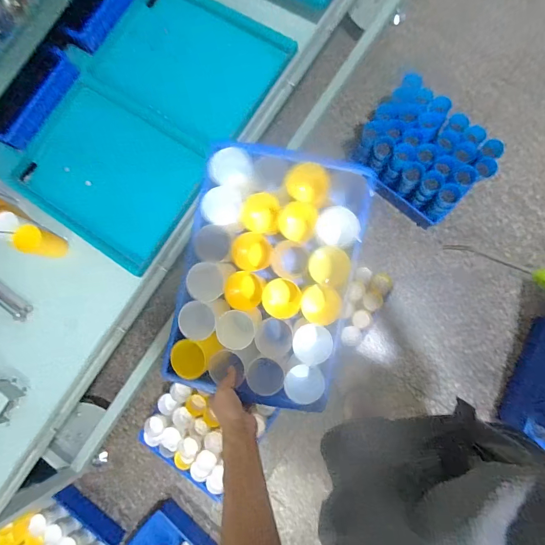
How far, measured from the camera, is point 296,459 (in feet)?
4.047

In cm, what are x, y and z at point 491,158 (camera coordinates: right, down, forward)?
(64.0, -33.2, 102.6)

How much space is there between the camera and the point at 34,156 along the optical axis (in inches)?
31.08

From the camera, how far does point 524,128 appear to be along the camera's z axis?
1.272 metres

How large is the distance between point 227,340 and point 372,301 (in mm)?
676

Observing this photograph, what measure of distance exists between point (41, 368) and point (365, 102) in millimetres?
1373

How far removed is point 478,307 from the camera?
1226mm

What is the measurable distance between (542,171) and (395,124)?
615 mm

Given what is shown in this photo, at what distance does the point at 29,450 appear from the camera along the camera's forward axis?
2.421 feet

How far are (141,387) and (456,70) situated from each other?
5.474 feet

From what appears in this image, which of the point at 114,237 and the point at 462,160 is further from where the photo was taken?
the point at 462,160

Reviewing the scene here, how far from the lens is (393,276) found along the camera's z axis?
1.274m

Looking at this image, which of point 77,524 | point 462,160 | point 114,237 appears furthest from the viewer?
point 77,524

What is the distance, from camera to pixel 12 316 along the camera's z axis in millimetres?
794

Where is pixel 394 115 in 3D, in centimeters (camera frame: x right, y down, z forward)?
(37.4, -47.9, 107.5)

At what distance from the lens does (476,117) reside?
1342 millimetres

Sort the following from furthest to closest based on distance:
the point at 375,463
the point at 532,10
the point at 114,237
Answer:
the point at 532,10 → the point at 114,237 → the point at 375,463

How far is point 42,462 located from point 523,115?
1.994m

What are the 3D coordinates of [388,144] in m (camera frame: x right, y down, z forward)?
(0.360, -0.395, 1.086)

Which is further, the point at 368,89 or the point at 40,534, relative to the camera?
the point at 368,89

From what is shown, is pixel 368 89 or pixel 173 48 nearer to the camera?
pixel 173 48

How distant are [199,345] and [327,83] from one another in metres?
1.156

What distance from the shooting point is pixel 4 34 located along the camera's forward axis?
58.7 cm
